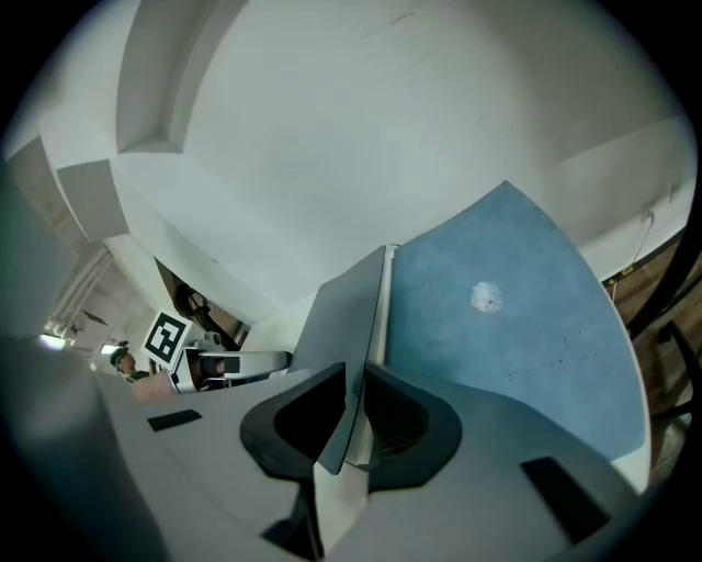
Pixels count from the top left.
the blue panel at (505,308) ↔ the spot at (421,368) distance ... 7.3 centimetres
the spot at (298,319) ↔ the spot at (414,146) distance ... 33.2 centimetres
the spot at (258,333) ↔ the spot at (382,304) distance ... 48.9 centimetres
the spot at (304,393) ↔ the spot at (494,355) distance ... 11.3 centimetres
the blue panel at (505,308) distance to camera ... 9.0 centimetres
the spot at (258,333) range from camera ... 48.5 centimetres
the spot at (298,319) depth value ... 32.1 centimetres
